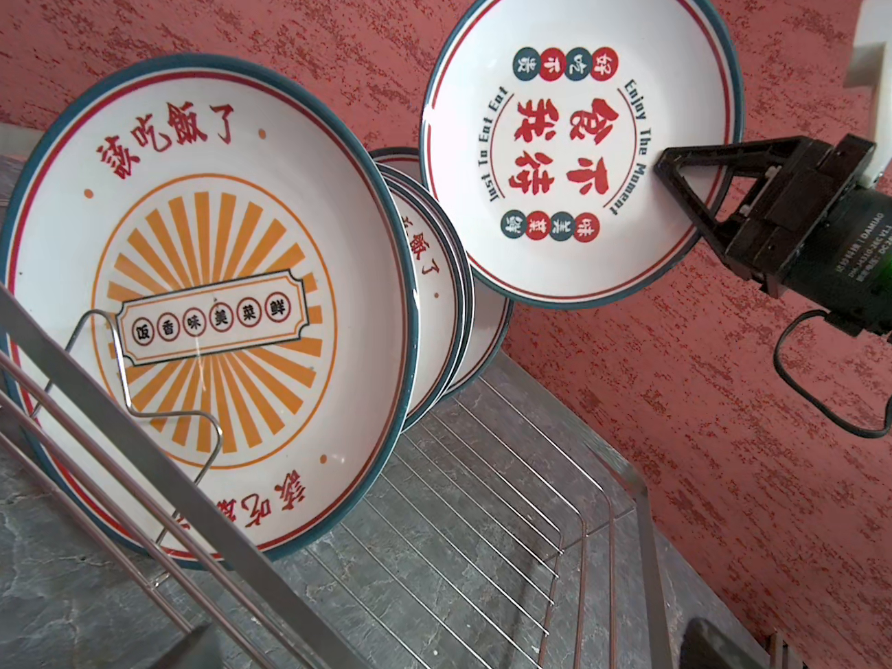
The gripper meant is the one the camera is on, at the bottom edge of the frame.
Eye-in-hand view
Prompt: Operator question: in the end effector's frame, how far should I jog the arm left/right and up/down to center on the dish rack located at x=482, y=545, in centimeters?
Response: right 3.0; down 20.2

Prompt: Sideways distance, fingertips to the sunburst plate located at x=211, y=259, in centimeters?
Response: left 10.9

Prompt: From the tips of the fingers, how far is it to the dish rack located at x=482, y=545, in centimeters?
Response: 30.9

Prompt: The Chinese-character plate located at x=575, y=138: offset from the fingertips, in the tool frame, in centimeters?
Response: right 8.7; up 8.6; forward 28.2

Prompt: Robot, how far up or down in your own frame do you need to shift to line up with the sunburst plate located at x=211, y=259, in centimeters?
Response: up 3.9

